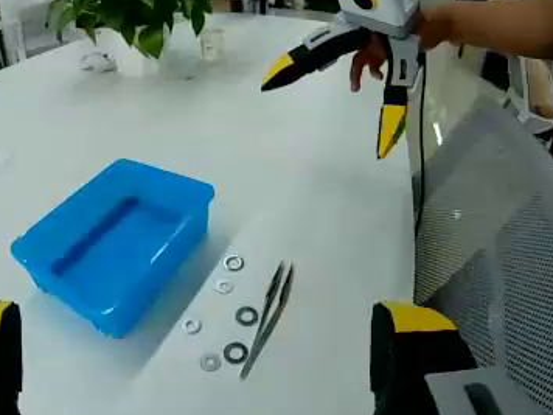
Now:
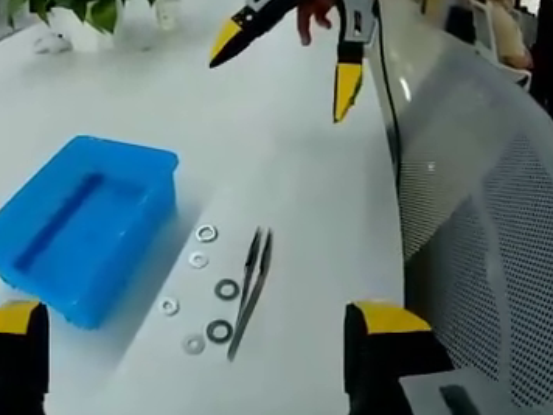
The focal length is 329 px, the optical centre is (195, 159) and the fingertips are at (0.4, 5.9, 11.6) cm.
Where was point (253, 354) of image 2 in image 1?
[268, 376]
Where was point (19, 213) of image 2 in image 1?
[59, 224]
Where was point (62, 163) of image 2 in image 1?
[103, 183]
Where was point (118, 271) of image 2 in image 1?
[149, 288]
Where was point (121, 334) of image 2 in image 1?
[145, 346]
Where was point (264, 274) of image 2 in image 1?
[283, 304]
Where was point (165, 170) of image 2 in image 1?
[201, 200]
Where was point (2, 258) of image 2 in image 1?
[38, 263]
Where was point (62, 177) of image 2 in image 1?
[102, 197]
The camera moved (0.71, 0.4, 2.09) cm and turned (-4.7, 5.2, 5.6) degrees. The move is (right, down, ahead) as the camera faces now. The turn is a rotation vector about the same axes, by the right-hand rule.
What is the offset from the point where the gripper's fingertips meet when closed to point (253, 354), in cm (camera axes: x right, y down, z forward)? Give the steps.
Match in image 1: (268, 376)
Lens distortion: too large to triangulate
Estimated depth: about 19.6 cm
Right of the camera: about 4.0 cm
Down from the camera: about 13.4 cm
From the fingertips = (right, down, depth) - fingertips = (4.0, 13.4, 19.6) - (0.4, 5.9, 11.6) = (3.6, 7.5, 8.0) cm
Would the fingertips close on that exact spot? no
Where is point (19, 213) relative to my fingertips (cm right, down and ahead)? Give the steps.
Match in image 1: (59, 224)
Lens distortion: too large to triangulate
Estimated depth: about 26.2 cm
Right of the camera: about -15.8 cm
Down from the camera: about 4.8 cm
From the fingertips = (right, down, depth) - fingertips = (-15.8, 4.8, 26.2) - (0.4, 5.9, 11.6) = (-16.2, -1.1, 14.6) cm
Would the fingertips close on that exact spot? no
